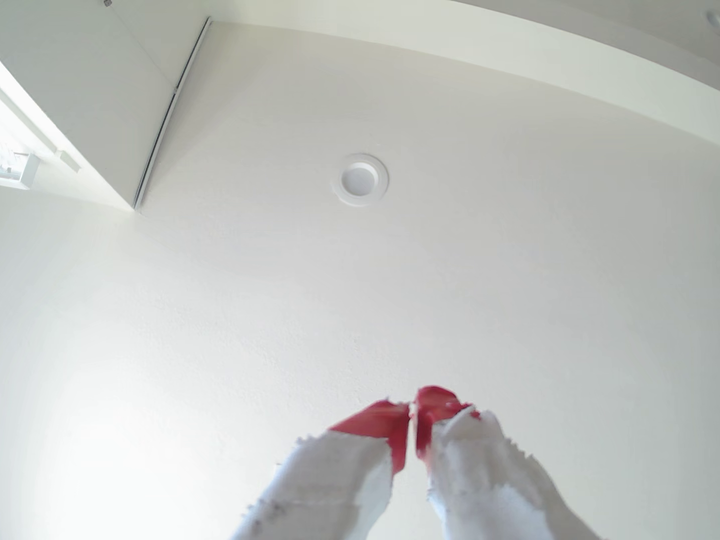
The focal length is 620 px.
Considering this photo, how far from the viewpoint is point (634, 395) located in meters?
0.366

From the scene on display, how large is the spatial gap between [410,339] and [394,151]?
0.411ft

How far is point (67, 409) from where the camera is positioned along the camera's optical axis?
1.218 feet

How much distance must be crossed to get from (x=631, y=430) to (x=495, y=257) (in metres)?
0.150

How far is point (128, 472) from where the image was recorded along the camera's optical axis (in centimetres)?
36.2

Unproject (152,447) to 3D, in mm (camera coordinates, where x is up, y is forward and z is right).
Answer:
(-114, 365, -134)

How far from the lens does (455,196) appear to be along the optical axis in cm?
39.8

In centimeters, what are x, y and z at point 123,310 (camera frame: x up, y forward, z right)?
(-2.6, 38.5, -15.7)

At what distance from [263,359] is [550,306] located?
0.606ft

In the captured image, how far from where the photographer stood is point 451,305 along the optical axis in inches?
15.04

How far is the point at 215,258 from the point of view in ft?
1.284

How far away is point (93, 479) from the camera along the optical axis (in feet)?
1.183

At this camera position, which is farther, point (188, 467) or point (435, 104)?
point (435, 104)

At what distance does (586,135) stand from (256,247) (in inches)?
9.63

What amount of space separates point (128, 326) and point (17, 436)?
12.7 centimetres

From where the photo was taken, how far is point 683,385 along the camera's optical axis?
14.44 inches

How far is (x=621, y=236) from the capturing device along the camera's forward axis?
392mm

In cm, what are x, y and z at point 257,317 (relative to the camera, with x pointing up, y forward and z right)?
(-2.9, 38.2, -6.4)

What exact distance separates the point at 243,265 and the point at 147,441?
0.132 metres

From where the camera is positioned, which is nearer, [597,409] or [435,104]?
[597,409]
